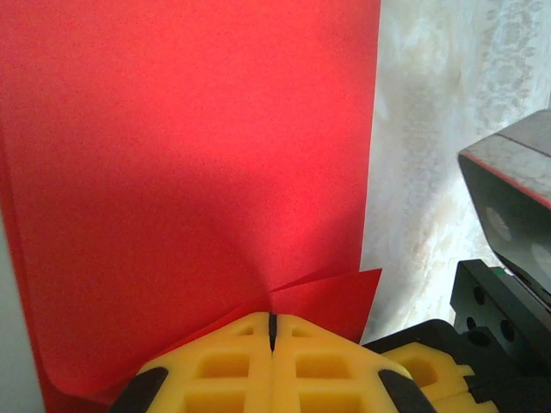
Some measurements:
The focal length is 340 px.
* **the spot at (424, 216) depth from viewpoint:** 17.7 cm
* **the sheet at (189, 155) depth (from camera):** 6.8 cm
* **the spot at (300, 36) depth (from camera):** 8.4 cm
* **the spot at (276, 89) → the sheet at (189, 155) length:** 2.9 cm
